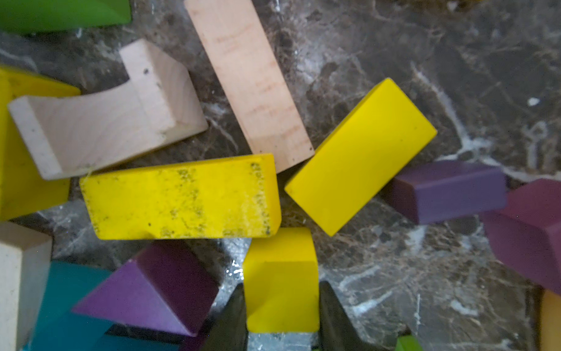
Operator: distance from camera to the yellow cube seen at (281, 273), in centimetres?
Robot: 8.0 centimetres
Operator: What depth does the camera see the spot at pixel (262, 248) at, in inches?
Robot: 3.5 inches
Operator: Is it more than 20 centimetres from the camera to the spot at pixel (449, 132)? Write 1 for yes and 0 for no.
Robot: 0
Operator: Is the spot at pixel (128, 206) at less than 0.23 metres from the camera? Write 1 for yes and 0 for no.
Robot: 1
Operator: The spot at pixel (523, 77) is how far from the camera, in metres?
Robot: 0.091 metres
